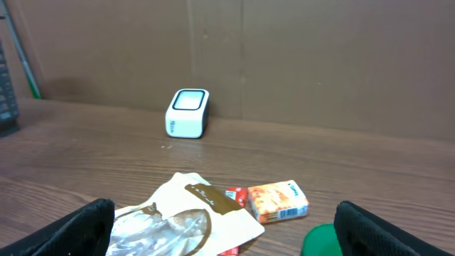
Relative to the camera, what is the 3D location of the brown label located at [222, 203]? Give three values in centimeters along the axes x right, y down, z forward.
(-0.5, 10.7, 32.1)
